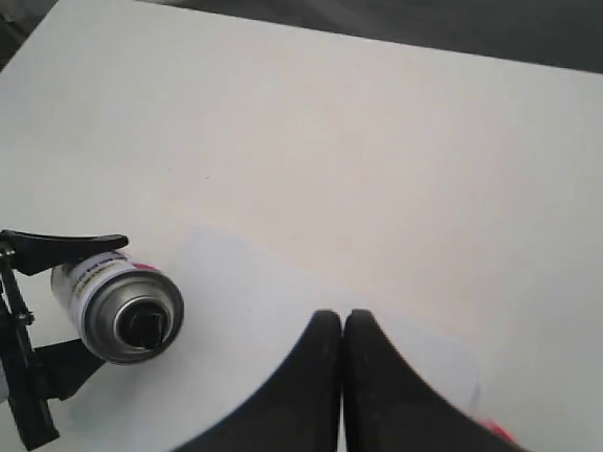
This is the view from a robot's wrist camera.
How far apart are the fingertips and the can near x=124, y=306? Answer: Roughly 0.240 m
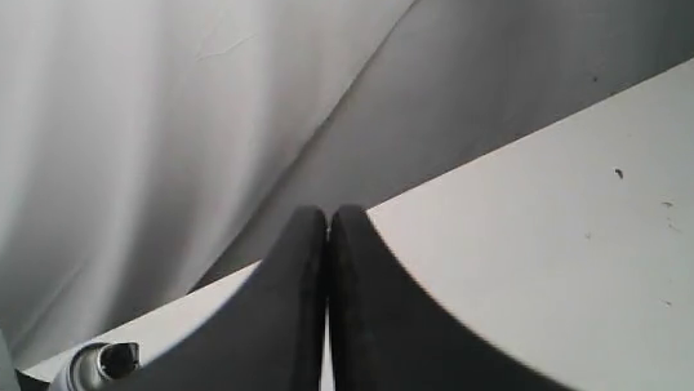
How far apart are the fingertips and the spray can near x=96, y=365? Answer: Roughly 0.386 m
